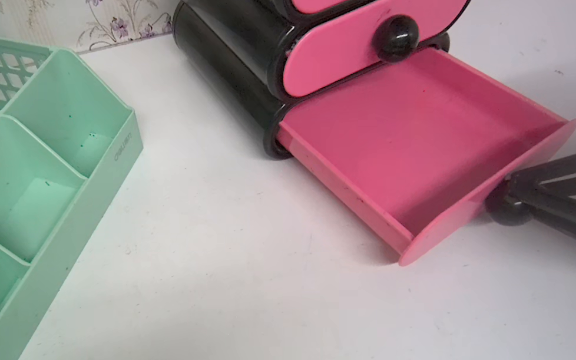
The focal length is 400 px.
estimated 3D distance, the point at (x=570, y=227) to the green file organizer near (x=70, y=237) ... 33.6 cm.
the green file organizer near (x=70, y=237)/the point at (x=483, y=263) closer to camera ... The green file organizer near (x=70, y=237).
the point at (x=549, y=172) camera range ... 30.2 cm.
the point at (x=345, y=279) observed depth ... 30.7 cm.
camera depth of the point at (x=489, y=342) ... 29.0 cm.
